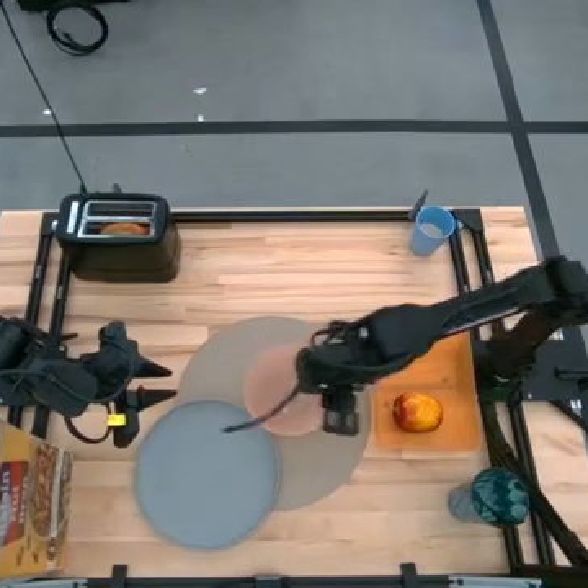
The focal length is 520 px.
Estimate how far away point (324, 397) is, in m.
0.817
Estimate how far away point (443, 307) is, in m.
0.658
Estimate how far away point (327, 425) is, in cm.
77.3
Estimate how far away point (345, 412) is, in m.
0.782
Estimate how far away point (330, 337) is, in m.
0.836
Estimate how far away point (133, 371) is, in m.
0.683
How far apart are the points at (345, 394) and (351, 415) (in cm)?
3.4
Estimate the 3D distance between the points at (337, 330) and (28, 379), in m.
0.456
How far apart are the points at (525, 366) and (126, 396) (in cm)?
67.4
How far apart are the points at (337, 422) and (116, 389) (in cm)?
32.2
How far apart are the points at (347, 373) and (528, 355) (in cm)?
38.7
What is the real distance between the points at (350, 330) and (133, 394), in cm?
31.0
